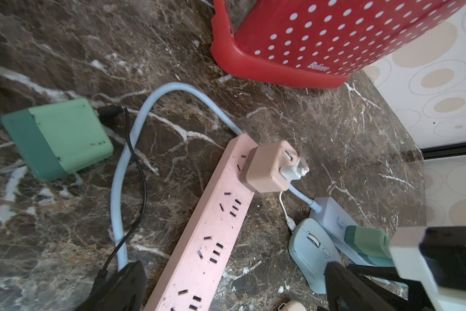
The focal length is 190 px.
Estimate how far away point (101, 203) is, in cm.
15.1
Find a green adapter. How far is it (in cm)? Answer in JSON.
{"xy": [59, 137], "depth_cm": 12.3}
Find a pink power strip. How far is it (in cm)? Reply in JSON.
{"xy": [176, 309], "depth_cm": 14.5}
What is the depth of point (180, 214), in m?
0.184
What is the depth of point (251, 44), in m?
0.191
